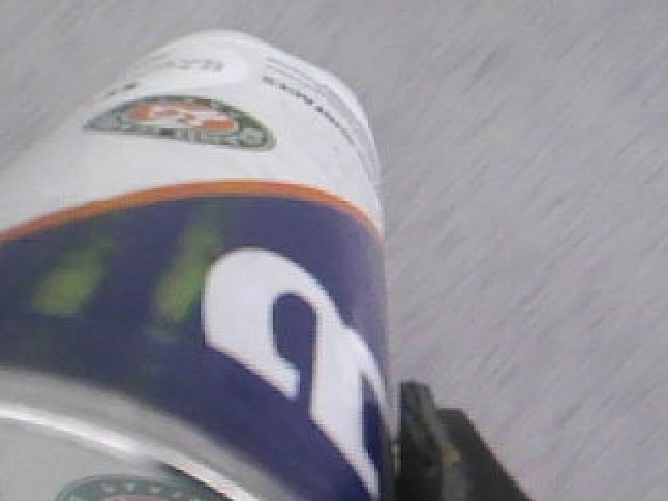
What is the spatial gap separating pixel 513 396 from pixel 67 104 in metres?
0.175

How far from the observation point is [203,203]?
0.396ft

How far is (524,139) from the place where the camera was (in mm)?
364

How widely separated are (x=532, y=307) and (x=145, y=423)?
270mm

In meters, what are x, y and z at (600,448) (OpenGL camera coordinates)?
(0.087, -0.065, -0.329)

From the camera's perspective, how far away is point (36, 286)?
98mm

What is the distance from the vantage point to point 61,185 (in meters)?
0.120

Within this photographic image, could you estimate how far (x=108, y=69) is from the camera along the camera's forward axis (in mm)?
345

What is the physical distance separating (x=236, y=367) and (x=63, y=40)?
27.4cm

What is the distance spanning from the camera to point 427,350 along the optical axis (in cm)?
33.1

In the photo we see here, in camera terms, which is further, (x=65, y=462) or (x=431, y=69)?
(x=431, y=69)

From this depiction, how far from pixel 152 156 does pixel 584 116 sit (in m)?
0.268

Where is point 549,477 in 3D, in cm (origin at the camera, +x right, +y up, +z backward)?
(6.9, -7.3, -32.4)

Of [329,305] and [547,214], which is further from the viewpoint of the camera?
[547,214]

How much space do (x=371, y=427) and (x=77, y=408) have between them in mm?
38

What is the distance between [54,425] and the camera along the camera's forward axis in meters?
0.083

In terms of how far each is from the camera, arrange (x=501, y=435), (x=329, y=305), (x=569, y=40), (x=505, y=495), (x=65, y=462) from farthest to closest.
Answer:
1. (x=569, y=40)
2. (x=501, y=435)
3. (x=65, y=462)
4. (x=329, y=305)
5. (x=505, y=495)

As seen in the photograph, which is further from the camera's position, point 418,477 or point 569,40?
point 569,40

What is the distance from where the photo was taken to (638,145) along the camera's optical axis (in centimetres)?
37.1

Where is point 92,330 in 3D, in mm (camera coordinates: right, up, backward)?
(-22, -7, -93)

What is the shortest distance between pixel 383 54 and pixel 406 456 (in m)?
0.269

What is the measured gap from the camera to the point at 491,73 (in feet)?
1.216

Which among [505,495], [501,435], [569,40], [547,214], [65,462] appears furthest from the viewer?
[569,40]
